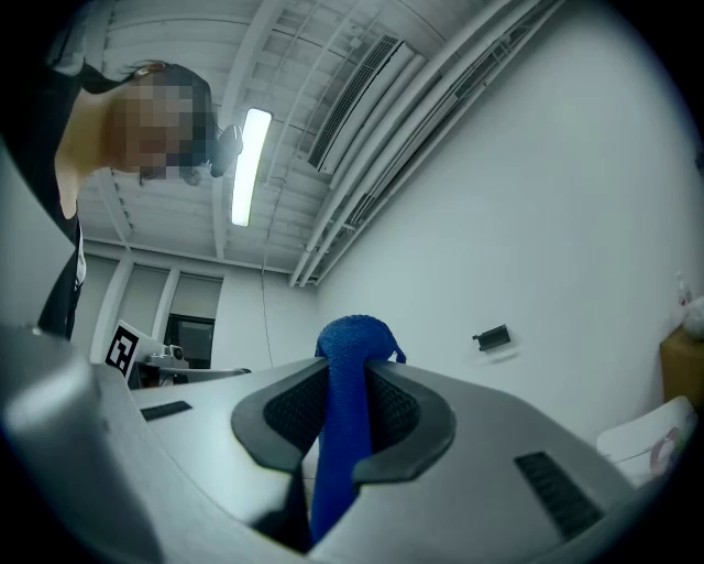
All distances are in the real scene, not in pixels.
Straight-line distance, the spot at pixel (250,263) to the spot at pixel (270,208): 1.007 metres.
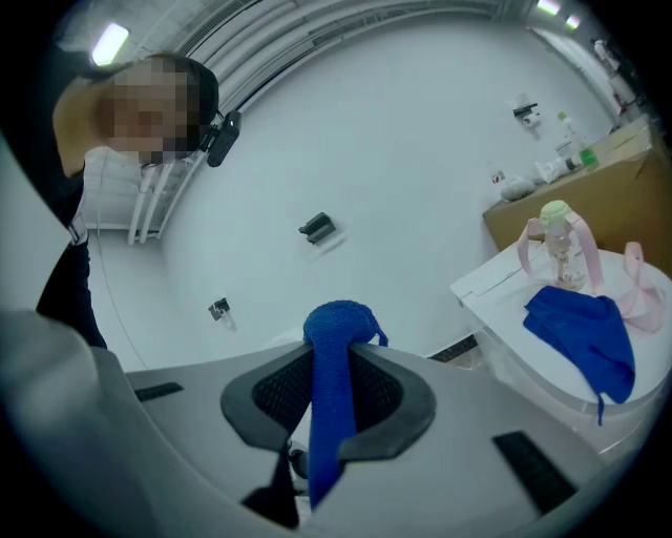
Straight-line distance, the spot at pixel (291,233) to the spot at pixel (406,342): 0.955 metres.
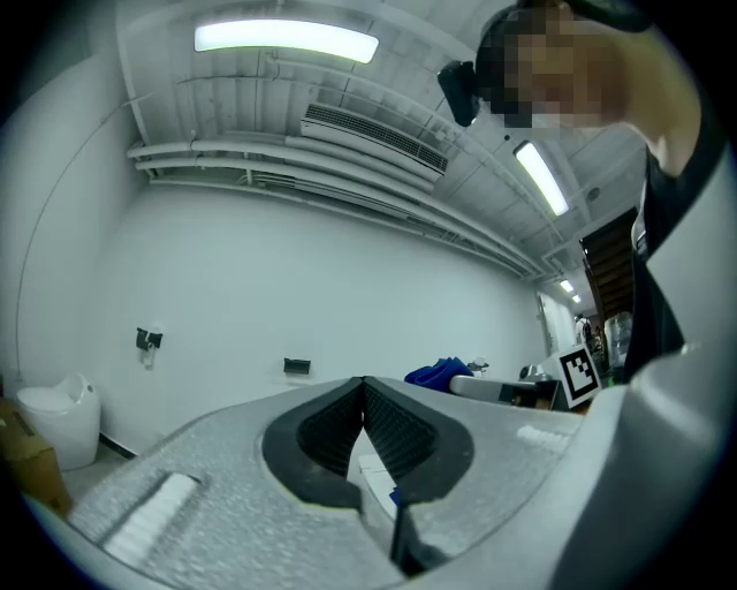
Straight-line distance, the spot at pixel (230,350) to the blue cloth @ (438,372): 1.299 metres.
